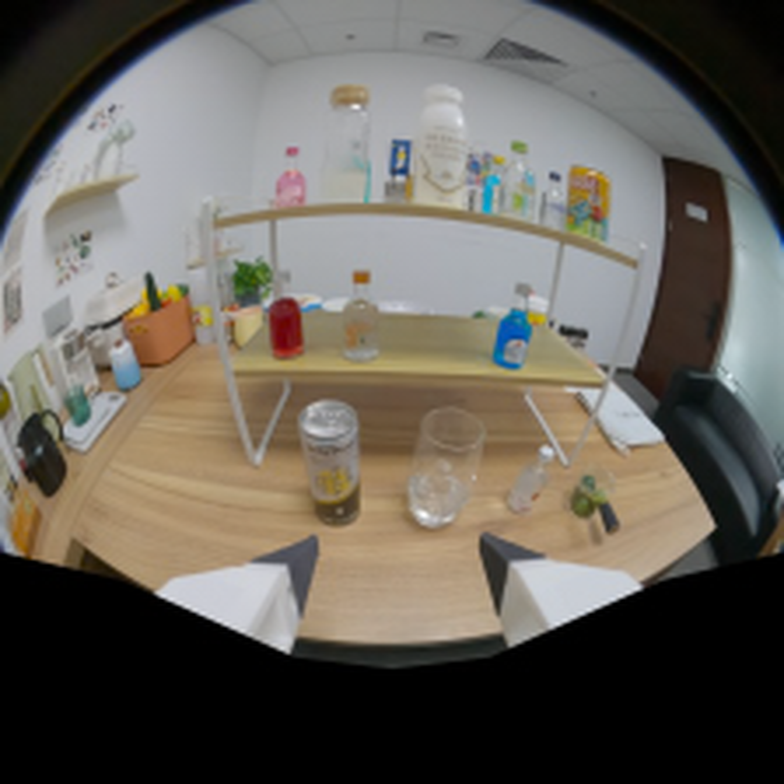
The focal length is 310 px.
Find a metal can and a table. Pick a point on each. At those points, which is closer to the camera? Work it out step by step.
Metal can: at (330, 463), depth ≈ 27.1 cm
Table: at (194, 509), depth ≈ 31.9 cm
Comparison: 27.1 < 31.9
Answer: metal can
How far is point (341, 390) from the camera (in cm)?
57.9
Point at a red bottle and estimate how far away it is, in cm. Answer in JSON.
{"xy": [285, 327], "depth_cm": 31.3}
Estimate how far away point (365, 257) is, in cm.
194.6
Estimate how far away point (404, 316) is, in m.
0.473
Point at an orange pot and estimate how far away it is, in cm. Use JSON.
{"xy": [162, 327], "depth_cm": 58.7}
